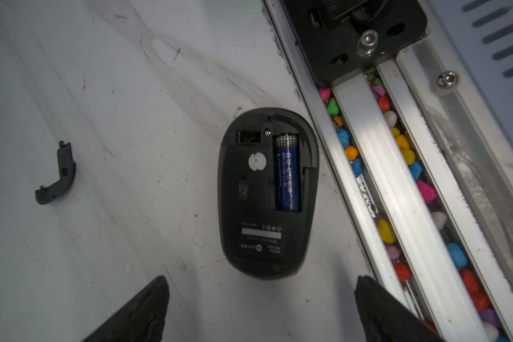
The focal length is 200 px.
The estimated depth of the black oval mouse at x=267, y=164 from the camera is 11.3 cm.
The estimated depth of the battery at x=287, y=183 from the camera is 11.1 cm.
